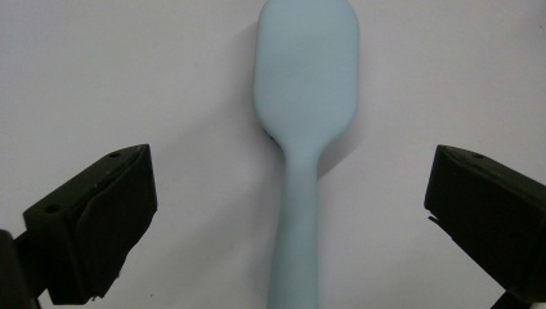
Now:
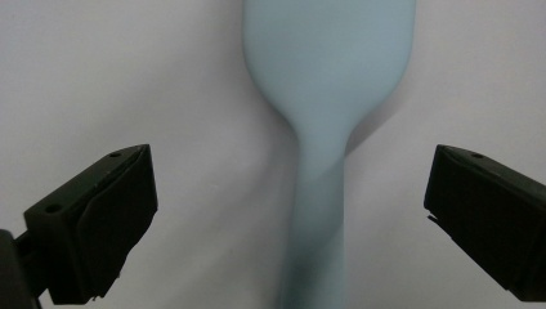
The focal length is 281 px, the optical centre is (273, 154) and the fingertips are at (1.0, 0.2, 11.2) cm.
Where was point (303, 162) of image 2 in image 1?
[288, 175]
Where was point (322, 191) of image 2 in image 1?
[303, 199]
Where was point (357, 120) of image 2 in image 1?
[326, 142]
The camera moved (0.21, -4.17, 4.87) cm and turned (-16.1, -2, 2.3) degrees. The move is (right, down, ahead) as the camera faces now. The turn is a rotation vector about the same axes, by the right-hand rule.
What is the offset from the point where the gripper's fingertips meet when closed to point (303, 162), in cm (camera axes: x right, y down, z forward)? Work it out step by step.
In image 1: (288, 175)
Lens distortion: small
Corrected for the turn = (288, 175) rotated by (16.1, 2, -2.3) degrees = (298, 94)
Disparity in y = 94 - 162 = -68 px
Pixels from centre = 94 - 154 = -60 px
Depth = (focal length × move down - pixels from centre × move ahead) / disparity = (281 × (-4.17) - (-60) × 4.87) / (-68) = (-1171.77 - (-292.2)) / (-68) = -879.57 / (-68) = 12.9 cm
Right of the camera = (x - centre x) × depth / focal length = (303 - 273) × 12.9 / 281 = 1.4 cm
Down from the camera = (y - centre y) × depth / focal length = (162 - 154) × 12.9 / 281 = 0.4 cm
Offset = (right, down, depth) - fingertips = (1.4, 0.4, 12.9) - (1.0, 0.2, 11.2) = (0.4, 0.2, 1.7) cm
Between the fingers? no
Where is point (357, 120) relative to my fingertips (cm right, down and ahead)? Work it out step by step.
In image 1: (326, 142)
Lens distortion: small
Corrected for the turn = (326, 142) rotated by (16.1, 2, -2.3) degrees = (337, 57)
Disparity in y = 57 - 120 = -63 px
Pixels from centre = 57 - 154 = -97 px
Depth = (focal length × move down - pixels from centre × move ahead) / disparity = (281 × (-4.17) - (-97) × 4.87) / (-63) = (-1171.77 - (-472.39)) / (-63) = -699.38 / (-63) = 11.1 cm
Right of the camera = (x - centre x) × depth / focal length = (357 - 273) × 11.1 / 281 = 3.3 cm
Down from the camera = (y - centre y) × depth / focal length = (120 - 154) × 11.1 / 281 = -1.3 cm
Offset = (right, down, depth) - fingertips = (3.3, -1.3, 11.1) - (1.0, 0.2, 11.2) = (2.3, -1.5, -0.1) cm
Between the fingers? maybe
